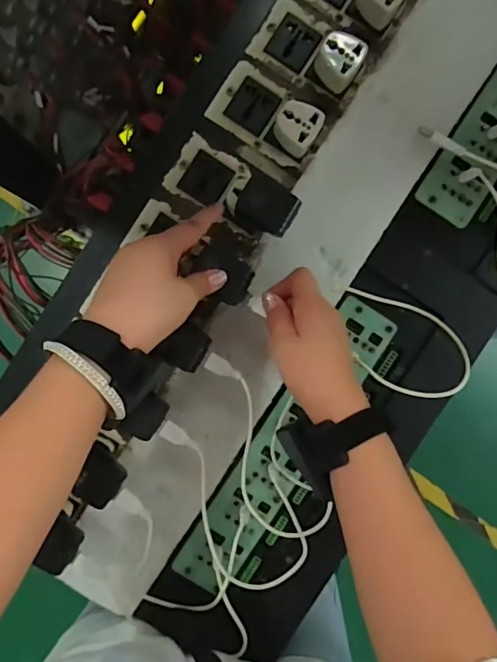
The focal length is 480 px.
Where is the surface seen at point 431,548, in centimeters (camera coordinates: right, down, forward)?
(13.2, 15.7, 34.2)

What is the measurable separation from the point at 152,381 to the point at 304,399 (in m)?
0.12

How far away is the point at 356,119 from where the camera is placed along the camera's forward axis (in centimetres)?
44.7

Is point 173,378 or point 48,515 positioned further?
point 173,378

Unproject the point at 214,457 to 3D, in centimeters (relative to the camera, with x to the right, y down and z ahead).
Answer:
(-3.3, 12.4, 46.2)

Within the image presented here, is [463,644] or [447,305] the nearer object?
[463,644]

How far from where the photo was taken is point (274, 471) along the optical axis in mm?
460

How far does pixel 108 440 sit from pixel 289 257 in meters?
0.25

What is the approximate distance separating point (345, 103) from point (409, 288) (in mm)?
186

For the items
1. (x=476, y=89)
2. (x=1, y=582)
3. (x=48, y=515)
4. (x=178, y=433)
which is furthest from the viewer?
(x=476, y=89)

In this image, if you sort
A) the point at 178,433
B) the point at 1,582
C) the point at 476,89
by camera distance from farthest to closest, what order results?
the point at 476,89 > the point at 178,433 > the point at 1,582

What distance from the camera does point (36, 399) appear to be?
0.30 meters

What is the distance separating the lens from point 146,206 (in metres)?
0.45

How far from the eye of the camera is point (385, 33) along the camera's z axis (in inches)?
17.66

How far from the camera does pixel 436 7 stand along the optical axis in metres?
0.44

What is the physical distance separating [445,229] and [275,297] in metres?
0.19

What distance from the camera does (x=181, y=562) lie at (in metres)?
0.48

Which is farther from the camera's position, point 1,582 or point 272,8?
point 272,8

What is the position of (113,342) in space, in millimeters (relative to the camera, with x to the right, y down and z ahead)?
(-86, 7, 302)

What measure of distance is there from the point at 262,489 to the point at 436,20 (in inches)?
18.85

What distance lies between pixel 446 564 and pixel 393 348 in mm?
206

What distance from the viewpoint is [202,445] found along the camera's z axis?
461mm

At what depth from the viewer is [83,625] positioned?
20.15 inches
